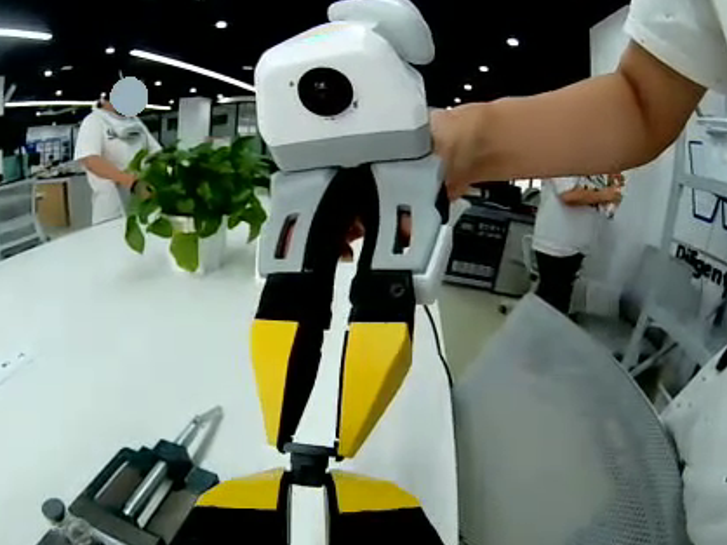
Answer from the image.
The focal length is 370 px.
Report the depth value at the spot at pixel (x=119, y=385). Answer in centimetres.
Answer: I'd say 36.2 cm.
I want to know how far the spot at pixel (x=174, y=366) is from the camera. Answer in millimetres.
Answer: It's roughly 421 mm from the lens.
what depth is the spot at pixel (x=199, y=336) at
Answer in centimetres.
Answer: The camera is 49.7 cm from the spot at pixel (x=199, y=336).
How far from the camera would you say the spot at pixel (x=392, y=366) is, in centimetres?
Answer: About 12.8 cm.
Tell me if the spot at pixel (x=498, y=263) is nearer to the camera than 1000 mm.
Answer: Nope
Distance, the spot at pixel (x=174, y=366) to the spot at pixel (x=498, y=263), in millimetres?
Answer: About 2853 mm.
